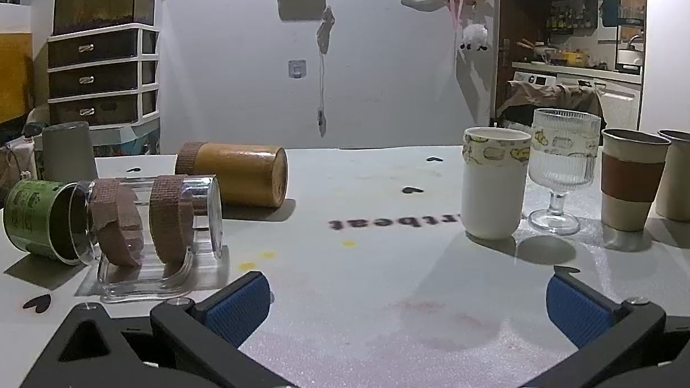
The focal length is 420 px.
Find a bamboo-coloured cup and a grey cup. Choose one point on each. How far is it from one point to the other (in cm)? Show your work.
Bamboo-coloured cup: pixel (238, 174), depth ≈ 42.7 cm
Grey cup: pixel (67, 151), depth ≈ 34.3 cm
Gap across the image ≈ 18.8 cm
Depth gap = 42.7 − 34.3 = 8.4 cm
Distance = √(gap across the image² + depth gap²) = √(18.8² + 8.4²) = 20.6 cm
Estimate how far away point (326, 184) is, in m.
0.561
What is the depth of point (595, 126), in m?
0.390
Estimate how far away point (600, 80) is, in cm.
232.9
